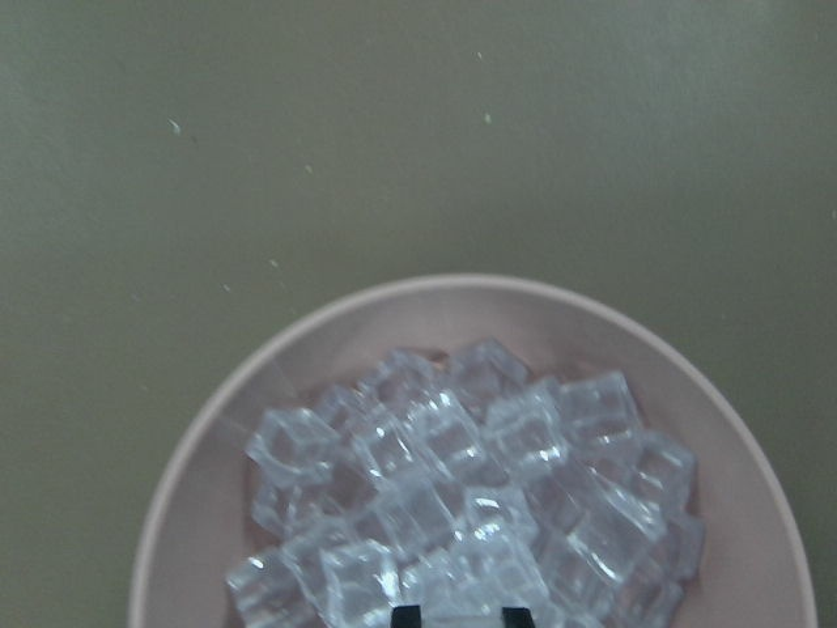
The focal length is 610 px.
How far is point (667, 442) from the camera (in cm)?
21.6
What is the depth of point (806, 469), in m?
0.279
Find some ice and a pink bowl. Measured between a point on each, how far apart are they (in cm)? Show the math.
Ice: at (292, 445), depth ≈ 21.7 cm
Pink bowl: at (753, 581), depth ≈ 19.5 cm
Gap across the image ≈ 15.8 cm
Depth gap = 21.7 − 19.5 = 2.2 cm
Total distance = √(gap across the image² + depth gap²) = √(15.8² + 2.2²) = 16.0 cm
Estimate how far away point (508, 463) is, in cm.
22.0
